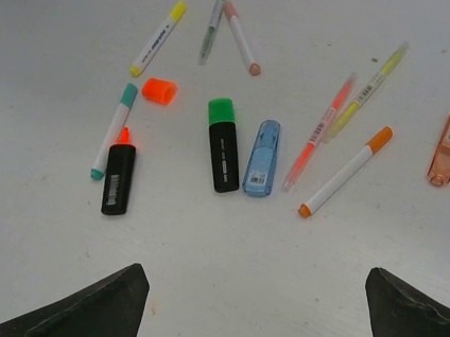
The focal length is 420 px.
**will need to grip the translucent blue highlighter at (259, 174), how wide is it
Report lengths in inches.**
1.0 in, roughly.

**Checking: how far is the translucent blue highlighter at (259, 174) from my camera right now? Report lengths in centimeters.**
38.9 cm from the camera.

